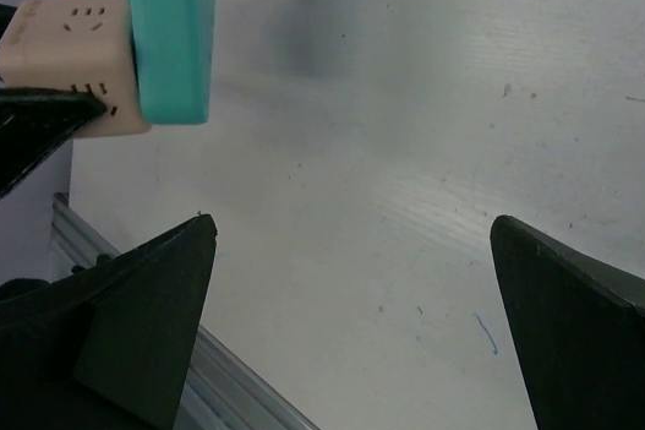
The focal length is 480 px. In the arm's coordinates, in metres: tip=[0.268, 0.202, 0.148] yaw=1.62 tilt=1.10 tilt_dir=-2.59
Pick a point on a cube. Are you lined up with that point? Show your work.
Cube: pixel (66, 65)
Spot straight below the gripper: (533, 209)
Gap right in the picture ≈ -0.141 m
Gap up in the picture ≈ 0.066 m
Picture right, in the arm's axes = (cos(yaw), sin(yaw)) = (cos(1.62), sin(1.62)) = (-0.049, 0.999)
Picture up, in the arm's axes = (-sin(yaw), cos(yaw)) = (-0.999, -0.049)
Move = gap right × picture right + gap up × picture up = -0.141 × (-0.049, 0.999) + 0.066 × (-0.999, -0.049) = (-0.059, -0.144) m
Target = tip + move = (0.268, 0.202) + (-0.059, -0.144) = (0.209, 0.058) m
Length of the move = √((-0.059)² + (-0.144)²) = 0.156 m
Lined up (within 0.02 m)? 0.156 ≥ 0.02, so no
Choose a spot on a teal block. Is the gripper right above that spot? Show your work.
Teal block: pixel (165, 1)
Spot straight below the gripper: (533, 209)
Gap right in the picture ≈ -0.115 m
Gap up in the picture ≈ 0.098 m
Picture right, in the arm's axes = (cos(yaw), sin(yaw)) = (cos(1.62), sin(1.62)) = (-0.049, 0.999)
Picture up, in the arm's axes = (-sin(yaw), cos(yaw)) = (-0.999, -0.049)
Move = gap right × picture right + gap up × picture up = -0.115 × (-0.049, 0.999) + 0.098 × (-0.999, -0.049) = (-0.092, -0.120) m
Target = tip + move = (0.268, 0.202) + (-0.092, -0.120) = (0.176, 0.082) m
Length of the move = √((-0.092)² + (-0.120)²) = 0.151 m
Lined up (within 0.02 m)? 0.151 ≥ 0.02, so no
